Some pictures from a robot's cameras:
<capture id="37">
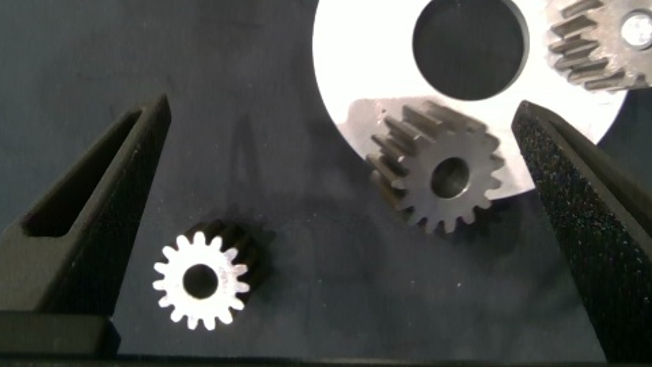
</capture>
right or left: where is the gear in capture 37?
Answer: right
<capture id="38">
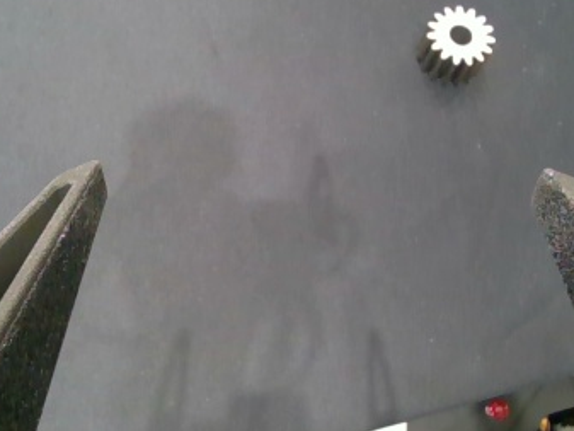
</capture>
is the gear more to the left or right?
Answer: right
